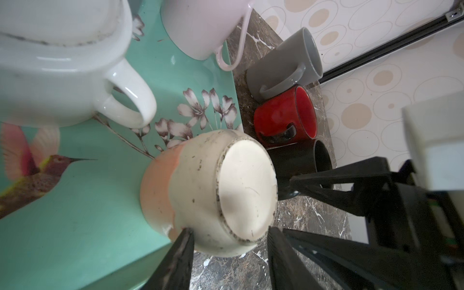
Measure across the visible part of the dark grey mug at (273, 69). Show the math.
True size ≈ 13.6 cm
Endpoints: (247, 82), (317, 50)
Apparent size = √((317 - 247)² + (82 - 50)²) = 77 px
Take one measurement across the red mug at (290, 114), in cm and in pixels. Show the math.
True size ≈ 11.7 cm
Endpoints: (253, 123), (314, 110)
Apparent size = √((314 - 253)² + (123 - 110)²) = 62 px
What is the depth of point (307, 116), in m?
0.304
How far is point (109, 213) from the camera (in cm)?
13.0
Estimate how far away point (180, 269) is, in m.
0.072
